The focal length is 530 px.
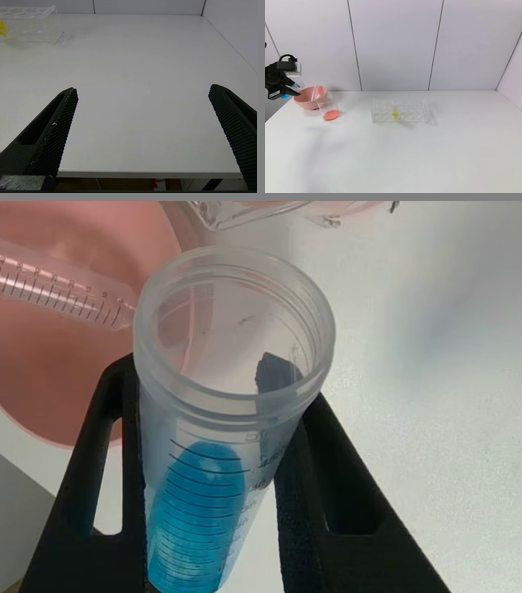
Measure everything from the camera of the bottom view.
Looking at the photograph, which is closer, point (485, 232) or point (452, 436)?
point (485, 232)

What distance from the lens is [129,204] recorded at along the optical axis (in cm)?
26.7

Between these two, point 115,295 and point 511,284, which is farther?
point 115,295

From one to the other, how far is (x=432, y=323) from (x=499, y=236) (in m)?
0.044

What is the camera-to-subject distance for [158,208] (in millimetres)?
211

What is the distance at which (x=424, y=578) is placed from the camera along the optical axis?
7.7 cm

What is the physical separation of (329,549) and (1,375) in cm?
25.7

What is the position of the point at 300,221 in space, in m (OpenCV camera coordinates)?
(0.019, -0.089, 0.274)

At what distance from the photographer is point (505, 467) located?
0.887ft

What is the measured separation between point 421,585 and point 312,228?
8.87 inches

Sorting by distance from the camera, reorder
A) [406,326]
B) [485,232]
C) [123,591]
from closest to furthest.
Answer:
[123,591] < [485,232] < [406,326]

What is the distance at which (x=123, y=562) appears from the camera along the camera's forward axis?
74 mm

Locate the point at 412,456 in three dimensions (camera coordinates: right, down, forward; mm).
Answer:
(74, 30, 285)

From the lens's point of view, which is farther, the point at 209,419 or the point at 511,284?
the point at 511,284

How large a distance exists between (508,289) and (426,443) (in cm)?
8.0

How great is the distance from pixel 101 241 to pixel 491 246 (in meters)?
0.196

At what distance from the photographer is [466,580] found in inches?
11.45

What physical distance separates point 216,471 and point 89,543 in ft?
0.109

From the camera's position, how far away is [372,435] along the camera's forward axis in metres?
0.289

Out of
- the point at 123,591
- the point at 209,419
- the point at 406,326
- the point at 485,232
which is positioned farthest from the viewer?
the point at 406,326

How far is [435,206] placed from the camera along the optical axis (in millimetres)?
253

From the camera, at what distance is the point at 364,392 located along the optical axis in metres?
0.285

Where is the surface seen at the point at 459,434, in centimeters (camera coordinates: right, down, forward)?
(9.2, 1.8, 27.4)
